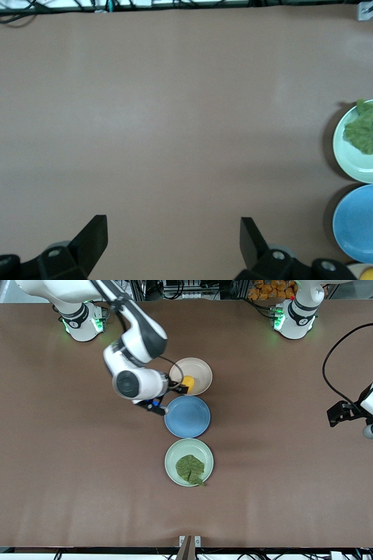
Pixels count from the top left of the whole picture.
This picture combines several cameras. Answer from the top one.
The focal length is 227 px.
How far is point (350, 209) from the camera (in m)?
0.545
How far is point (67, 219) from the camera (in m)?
0.602
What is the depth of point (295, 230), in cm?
56.9
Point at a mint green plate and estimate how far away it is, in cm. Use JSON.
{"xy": [345, 153], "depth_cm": 54.0}
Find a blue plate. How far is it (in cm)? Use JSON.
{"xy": [356, 225], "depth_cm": 54.7}
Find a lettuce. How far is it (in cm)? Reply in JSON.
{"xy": [361, 129], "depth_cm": 53.0}
